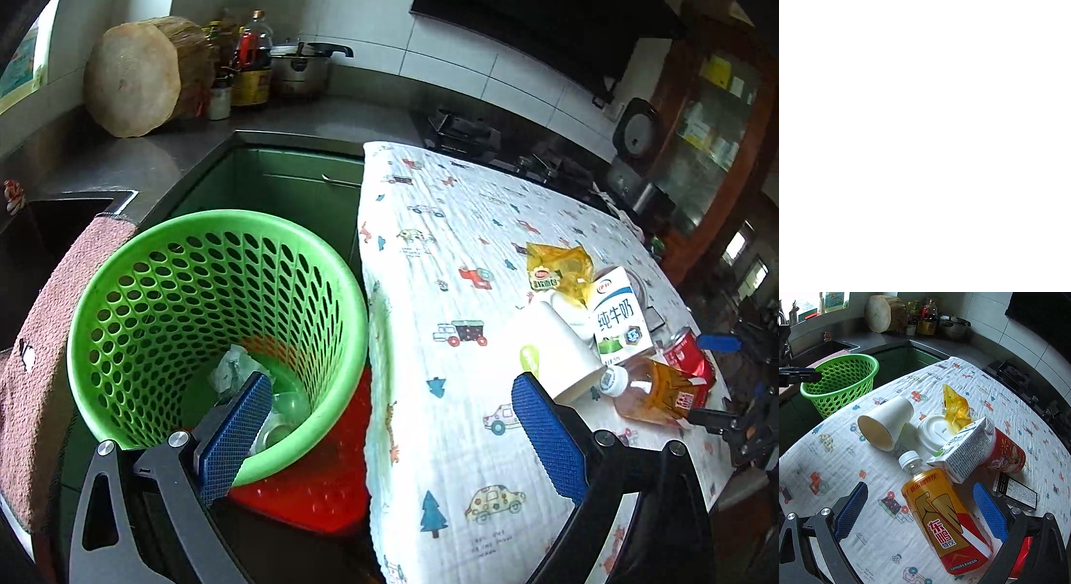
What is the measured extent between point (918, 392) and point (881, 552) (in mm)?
345

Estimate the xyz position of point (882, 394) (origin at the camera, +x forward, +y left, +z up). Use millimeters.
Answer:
(313, 101, 106)

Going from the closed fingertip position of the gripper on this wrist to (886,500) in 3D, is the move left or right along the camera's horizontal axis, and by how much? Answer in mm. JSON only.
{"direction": "left", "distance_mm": 54}

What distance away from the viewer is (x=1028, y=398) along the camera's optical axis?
1.873ft

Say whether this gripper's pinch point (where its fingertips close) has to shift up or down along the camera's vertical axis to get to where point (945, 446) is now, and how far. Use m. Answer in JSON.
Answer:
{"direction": "up", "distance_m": 0.029}

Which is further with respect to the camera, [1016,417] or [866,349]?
[866,349]

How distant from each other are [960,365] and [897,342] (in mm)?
383

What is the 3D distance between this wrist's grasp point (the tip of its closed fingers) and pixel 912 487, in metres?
0.031

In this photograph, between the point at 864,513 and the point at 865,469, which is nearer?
the point at 864,513

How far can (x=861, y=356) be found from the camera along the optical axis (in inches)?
16.09

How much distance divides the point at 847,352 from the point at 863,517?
2.127 ft

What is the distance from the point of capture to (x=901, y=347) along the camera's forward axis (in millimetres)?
667

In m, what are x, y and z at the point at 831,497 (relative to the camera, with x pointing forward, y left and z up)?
(0.166, 0.148, -0.092)

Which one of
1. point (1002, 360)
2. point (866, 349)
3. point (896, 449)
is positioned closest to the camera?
point (896, 449)

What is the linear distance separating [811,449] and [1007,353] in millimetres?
1198

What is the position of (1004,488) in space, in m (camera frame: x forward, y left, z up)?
(0.211, -0.148, -0.090)

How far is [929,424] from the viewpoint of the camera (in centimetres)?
26.5

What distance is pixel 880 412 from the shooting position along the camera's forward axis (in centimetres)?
19.8

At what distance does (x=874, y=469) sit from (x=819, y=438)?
5.34 inches

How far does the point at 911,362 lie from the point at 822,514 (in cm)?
86.9

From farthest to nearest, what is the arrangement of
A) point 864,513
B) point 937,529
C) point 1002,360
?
point 1002,360 → point 864,513 → point 937,529

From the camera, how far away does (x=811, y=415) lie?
1.517 ft

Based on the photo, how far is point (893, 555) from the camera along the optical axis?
0.457ft

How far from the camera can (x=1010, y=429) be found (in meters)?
0.336

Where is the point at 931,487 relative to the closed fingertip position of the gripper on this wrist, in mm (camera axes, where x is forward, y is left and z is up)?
(20, -12, -13)

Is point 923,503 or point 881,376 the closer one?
point 923,503

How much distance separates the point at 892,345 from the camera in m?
0.608
